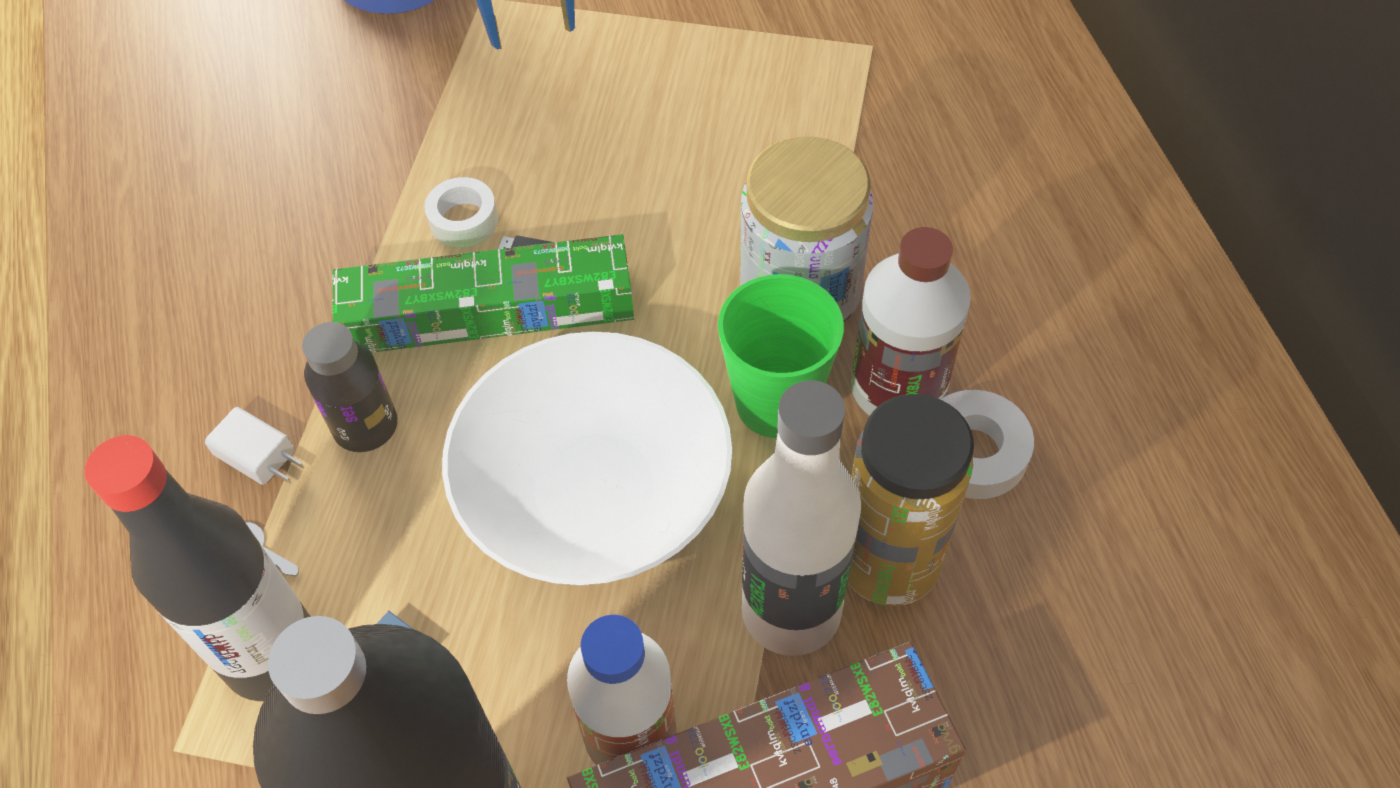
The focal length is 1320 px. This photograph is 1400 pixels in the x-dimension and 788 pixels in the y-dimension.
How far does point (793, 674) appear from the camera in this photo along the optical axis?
2.544 feet

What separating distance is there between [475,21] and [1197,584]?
0.690 metres

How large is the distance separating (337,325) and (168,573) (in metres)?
0.206

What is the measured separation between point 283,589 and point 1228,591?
550mm

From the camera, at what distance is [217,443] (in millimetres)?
840

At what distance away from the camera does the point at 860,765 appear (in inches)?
26.31

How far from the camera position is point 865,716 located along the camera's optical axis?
68.2 cm

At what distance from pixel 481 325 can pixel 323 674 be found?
459mm

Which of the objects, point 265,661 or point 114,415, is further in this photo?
point 114,415

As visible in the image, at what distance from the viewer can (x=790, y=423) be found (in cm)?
59.6

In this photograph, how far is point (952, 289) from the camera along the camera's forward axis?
773mm

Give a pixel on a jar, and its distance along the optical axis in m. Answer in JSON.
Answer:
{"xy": [808, 217], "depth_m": 0.806}

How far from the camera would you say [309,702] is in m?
0.452

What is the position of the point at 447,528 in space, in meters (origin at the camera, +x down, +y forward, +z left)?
(0.084, 0.828, 0.158)

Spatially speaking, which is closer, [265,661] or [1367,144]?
[265,661]

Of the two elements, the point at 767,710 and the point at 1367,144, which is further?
the point at 1367,144

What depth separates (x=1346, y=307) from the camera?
0.898 m

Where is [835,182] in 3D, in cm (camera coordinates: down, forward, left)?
(-13.1, 82.1, -8.4)
